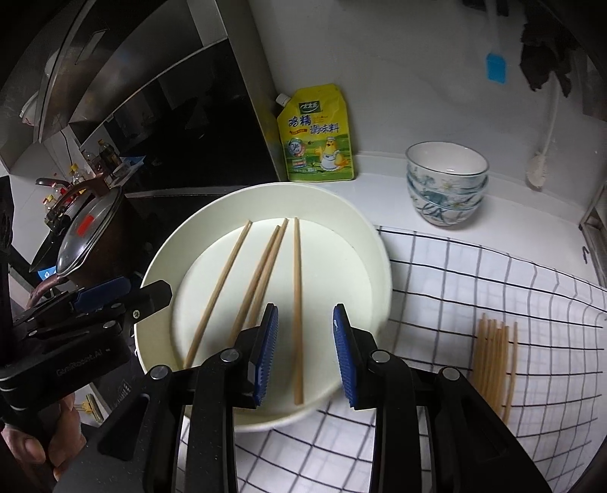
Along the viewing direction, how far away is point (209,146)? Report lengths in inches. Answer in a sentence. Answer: Point (209,146) lies at roughly 15.2 in from the camera.
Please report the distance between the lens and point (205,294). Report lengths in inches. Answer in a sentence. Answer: From the lens, point (205,294) is about 11.4 in away.
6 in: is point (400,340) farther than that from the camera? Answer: yes
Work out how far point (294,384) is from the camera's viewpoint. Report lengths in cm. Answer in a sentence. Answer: From the viewpoint of this photo, point (294,384) is 20.2 cm away.
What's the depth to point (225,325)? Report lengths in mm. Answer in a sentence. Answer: The distance between the lens and point (225,325) is 256 mm.
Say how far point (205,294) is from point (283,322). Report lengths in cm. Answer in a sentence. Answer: Measured point to point, point (205,294) and point (283,322) are 12.1 cm apart.
